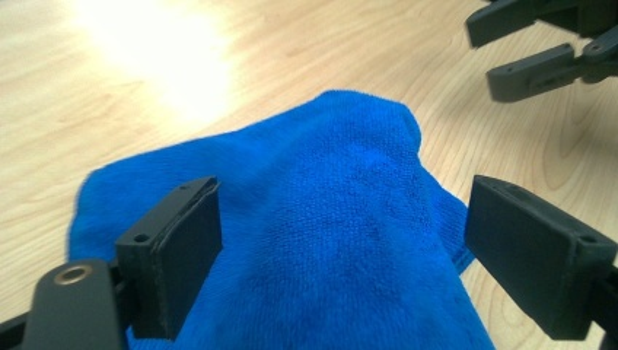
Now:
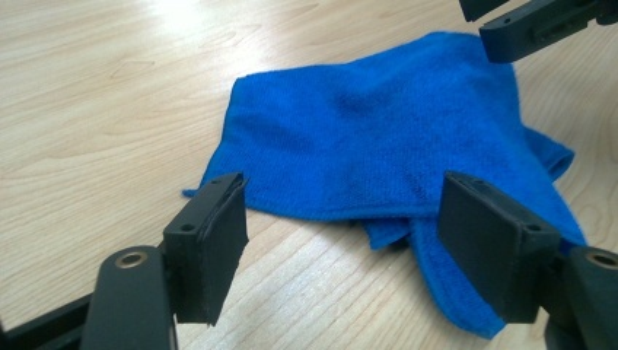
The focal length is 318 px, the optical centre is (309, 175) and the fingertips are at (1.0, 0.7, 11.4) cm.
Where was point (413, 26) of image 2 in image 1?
[325, 65]
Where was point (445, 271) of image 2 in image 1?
out of view
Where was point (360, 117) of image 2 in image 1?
[239, 214]
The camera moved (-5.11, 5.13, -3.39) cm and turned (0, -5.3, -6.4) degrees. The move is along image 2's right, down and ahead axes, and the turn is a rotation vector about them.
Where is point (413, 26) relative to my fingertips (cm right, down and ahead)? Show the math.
In image 1: (325, 65)
Lens distortion: small
With the camera's turn undone = (325, 65) rotated by (0, 5.3, 6.4) degrees = (367, 68)
Parallax in x = 367 - 413 = -46 px
Pixels from centre = 367 - 309 = 58 px
Depth = (focal length * move right - pixels from centre * move ahead) / parallax = (318 * (-5.11) - 58 * (-3.39)) / (-46) = (-1624.98 - (-196.62)) / (-46) = -1428.36 / (-46) = 31.1 cm
Right of the camera = (x - centre x) * depth / focal length = (413 - 309) * 31.1 / 318 = 10.2 cm
Down from the camera = (y - centre y) * depth / focal length = (26 - 175) * 31.1 / 318 = -14.6 cm
From the fingertips = (right, down, depth) - fingertips = (10.2, -14.6, 31.1) - (1.0, 0.7, 11.4) = (9.2, -15.3, 19.7) cm
Would the fingertips close on that exact spot? no
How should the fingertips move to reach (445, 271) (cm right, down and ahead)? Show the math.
In image 1: out of view, so can't triangulate
Estimated depth: about 14.5 cm
Right of the camera = (x - centre x) * depth / focal length = (445 - 309) * 14.5 / 318 = 6.2 cm
Down from the camera = (y - centre y) * depth / focal length = (271 - 175) * 14.5 / 318 = 4.4 cm
From the fingertips = (right, down, depth) - fingertips = (6.2, 4.4, 14.5) - (1.0, 0.7, 11.4) = (5.2, 3.7, 3.1) cm
Would the fingertips close on that exact spot? no
